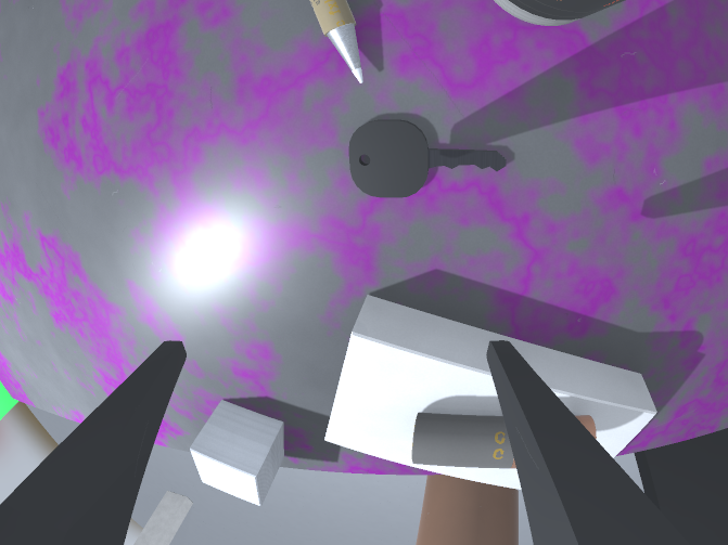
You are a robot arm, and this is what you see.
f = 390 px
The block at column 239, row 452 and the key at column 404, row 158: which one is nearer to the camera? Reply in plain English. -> Of the key at column 404, row 158 and the block at column 239, row 452, the one nearer the lens is the key.
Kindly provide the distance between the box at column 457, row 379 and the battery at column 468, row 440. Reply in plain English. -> The 3D distance between the box at column 457, row 379 and the battery at column 468, row 440 comes to 2 centimeters.
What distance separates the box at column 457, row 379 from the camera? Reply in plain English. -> The range from the camera to the box at column 457, row 379 is 14 centimeters.
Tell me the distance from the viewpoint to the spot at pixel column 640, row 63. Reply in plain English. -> Relative to the camera, the spot at pixel column 640, row 63 sits at a depth of 9 centimeters.
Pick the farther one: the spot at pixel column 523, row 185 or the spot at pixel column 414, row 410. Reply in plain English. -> Checking the spot at pixel column 523, row 185 against the spot at pixel column 414, row 410, the farther from the camera turns out to be the spot at pixel column 414, row 410.
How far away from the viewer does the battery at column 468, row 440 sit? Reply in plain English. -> The distance between the lens and the battery at column 468, row 440 is 13 centimeters.
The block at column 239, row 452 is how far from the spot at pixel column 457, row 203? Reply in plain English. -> Straight-line distance, the spot at pixel column 457, row 203 to the block at column 239, row 452: 17 centimeters.
